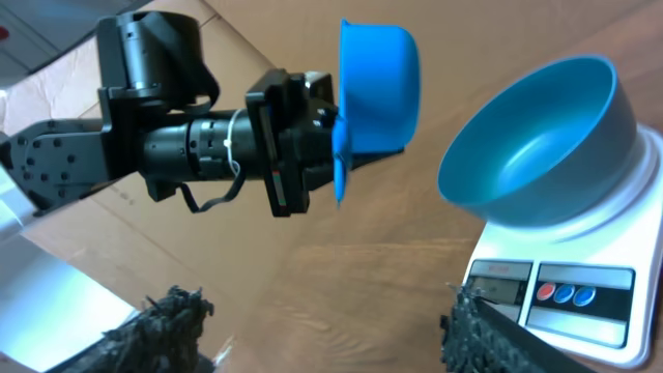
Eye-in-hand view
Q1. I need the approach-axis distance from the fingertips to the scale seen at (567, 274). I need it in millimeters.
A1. roughly 139 millimeters

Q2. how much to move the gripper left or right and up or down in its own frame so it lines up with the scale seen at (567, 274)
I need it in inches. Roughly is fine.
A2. right by 7 inches, down by 4 inches

